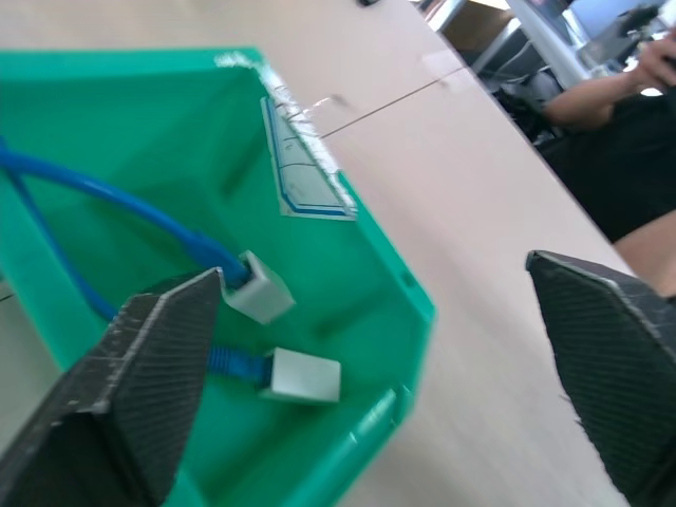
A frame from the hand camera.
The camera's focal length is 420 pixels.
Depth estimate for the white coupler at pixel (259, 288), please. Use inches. The camera is 8.0 inches from the white coupler at pixel (259, 288).
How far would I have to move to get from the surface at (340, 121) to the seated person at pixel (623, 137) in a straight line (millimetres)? It comes to 800 millimetres.
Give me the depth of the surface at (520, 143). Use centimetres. The camera is 57.0 centimetres from the surface at (520, 143).
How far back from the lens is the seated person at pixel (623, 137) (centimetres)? Roughly 86.8 centimetres from the viewpoint.
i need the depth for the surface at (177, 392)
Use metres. Depth: 0.073 metres.
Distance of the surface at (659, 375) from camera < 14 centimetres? Yep.
